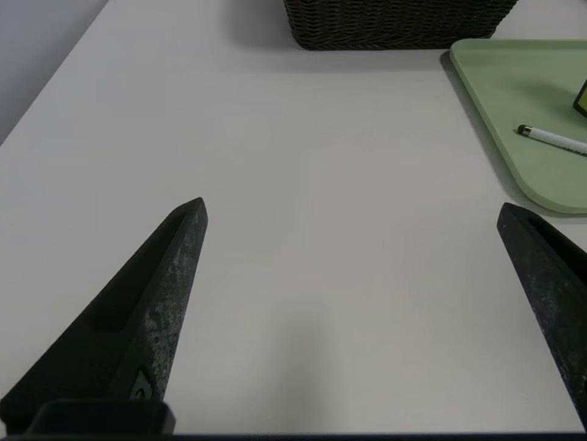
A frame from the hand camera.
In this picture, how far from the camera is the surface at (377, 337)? Roughly 22.7 cm.
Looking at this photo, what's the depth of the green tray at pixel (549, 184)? Roughly 29.9 cm.
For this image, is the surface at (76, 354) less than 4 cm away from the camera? No.
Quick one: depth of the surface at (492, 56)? Roughly 43.3 cm.
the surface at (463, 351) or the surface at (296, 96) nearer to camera The surface at (463, 351).
